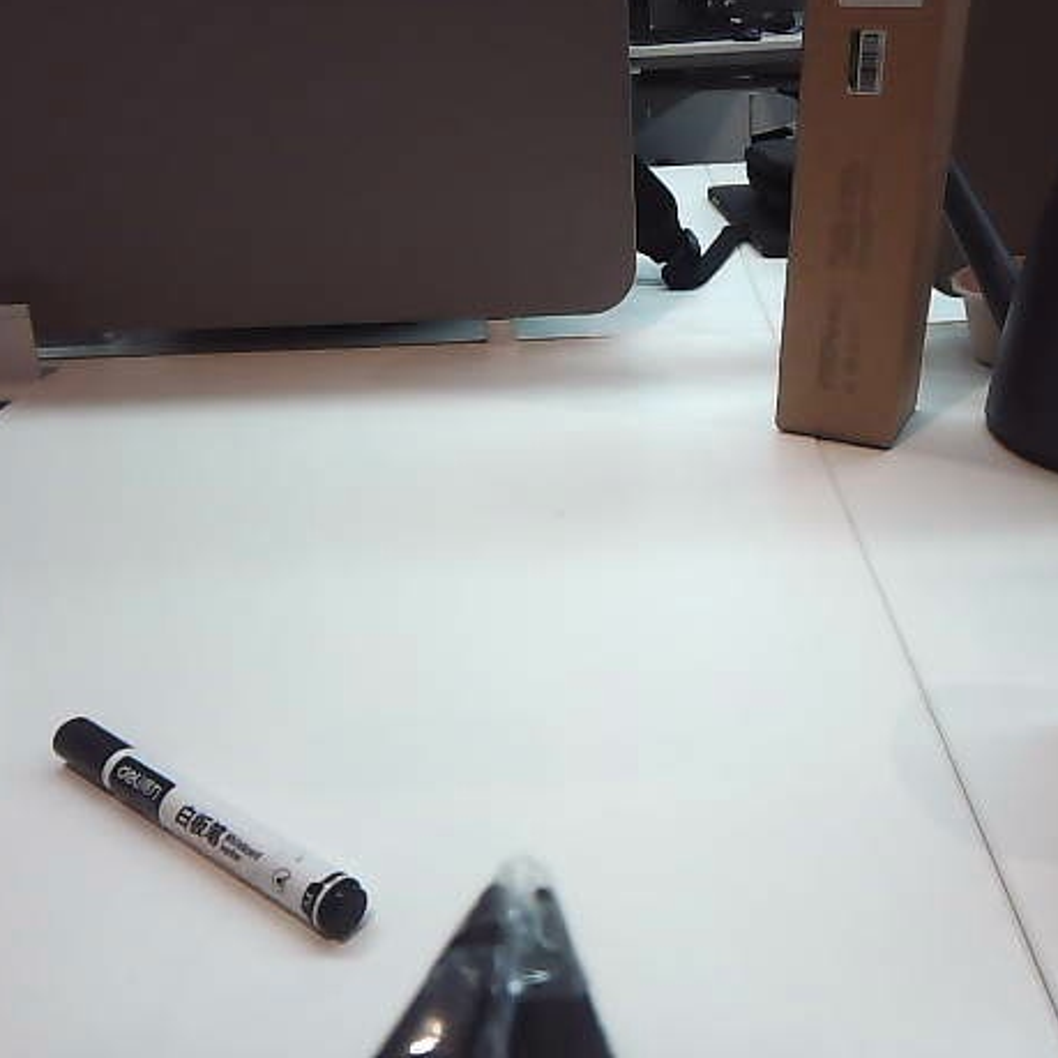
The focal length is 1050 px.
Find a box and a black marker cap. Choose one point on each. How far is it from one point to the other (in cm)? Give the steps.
Box: pixel (886, 10), depth ~ 48.3 cm
Black marker cap: pixel (81, 741), depth ~ 34.8 cm
Gap across the image ~ 42.7 cm
Depth gap = 48.3 - 34.8 = 13.5 cm
Straight-line distance = sqrt(gap across the image**2 + depth gap**2) = sqrt(42.7**2 + 13.5**2) = 44.8 cm
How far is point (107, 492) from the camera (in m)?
0.556
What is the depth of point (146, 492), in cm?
55.4
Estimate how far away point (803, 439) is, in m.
0.581
